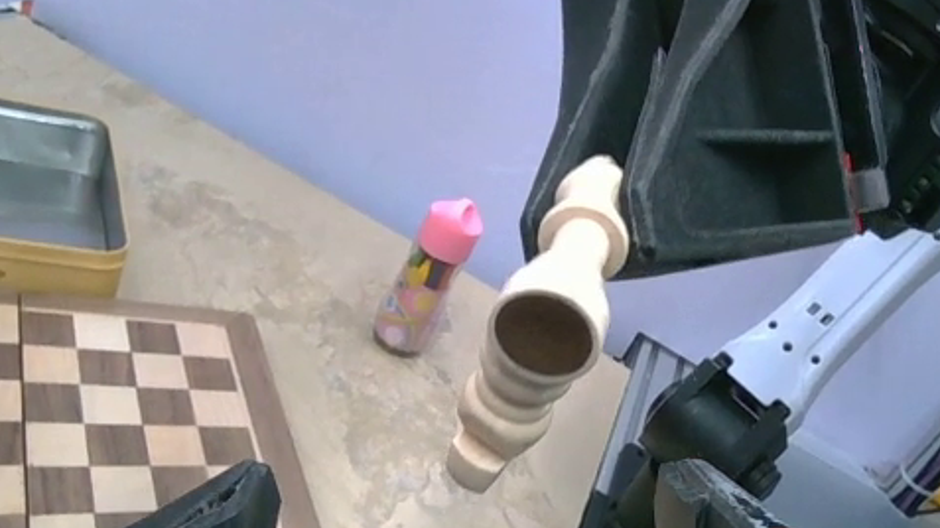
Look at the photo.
For the fingertips to be even with the board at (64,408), the arm must advance 19.6 cm.
With the gripper as reference, the board sits to the left.
